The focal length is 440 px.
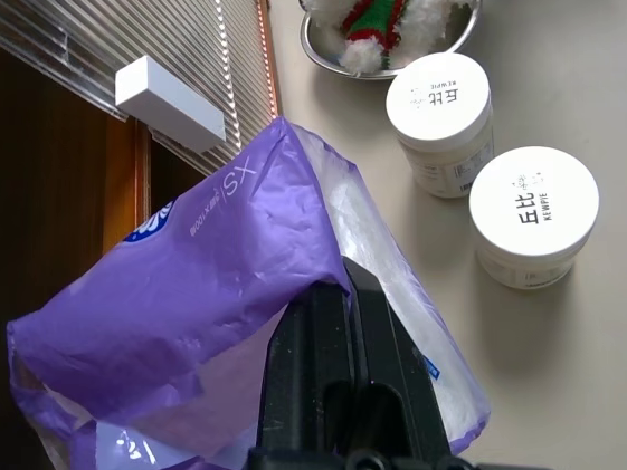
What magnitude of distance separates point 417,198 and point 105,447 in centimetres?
24.5

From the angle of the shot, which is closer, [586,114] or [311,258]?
[311,258]

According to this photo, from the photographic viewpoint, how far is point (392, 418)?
69 millimetres

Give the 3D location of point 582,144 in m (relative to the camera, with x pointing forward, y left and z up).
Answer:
(0.282, -0.172, 0.058)

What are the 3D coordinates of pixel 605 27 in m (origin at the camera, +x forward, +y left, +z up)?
(0.305, -0.202, 0.144)

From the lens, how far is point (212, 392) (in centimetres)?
11.3

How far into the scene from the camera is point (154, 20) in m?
0.26

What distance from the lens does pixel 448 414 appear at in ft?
0.34

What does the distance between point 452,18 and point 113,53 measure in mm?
255

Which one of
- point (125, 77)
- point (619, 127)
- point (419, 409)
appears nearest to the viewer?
point (419, 409)

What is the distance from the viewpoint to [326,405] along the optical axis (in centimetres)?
6.8

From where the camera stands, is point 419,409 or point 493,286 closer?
point 419,409

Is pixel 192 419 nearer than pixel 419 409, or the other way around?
pixel 419 409

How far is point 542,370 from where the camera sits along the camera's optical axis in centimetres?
24.4

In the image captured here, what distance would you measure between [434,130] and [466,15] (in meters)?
0.16

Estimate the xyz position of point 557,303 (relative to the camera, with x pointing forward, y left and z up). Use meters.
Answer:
(0.252, -0.139, -0.039)

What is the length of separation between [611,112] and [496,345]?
0.17 meters

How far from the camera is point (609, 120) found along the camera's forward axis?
0.28 meters

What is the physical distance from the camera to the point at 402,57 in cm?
34.9

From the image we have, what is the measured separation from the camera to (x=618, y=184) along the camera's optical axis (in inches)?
10.30

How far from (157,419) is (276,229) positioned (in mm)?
67

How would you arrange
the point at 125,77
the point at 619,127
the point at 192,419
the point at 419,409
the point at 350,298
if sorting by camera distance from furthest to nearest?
the point at 619,127 → the point at 125,77 → the point at 192,419 → the point at 350,298 → the point at 419,409

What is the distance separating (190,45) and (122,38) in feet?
0.22
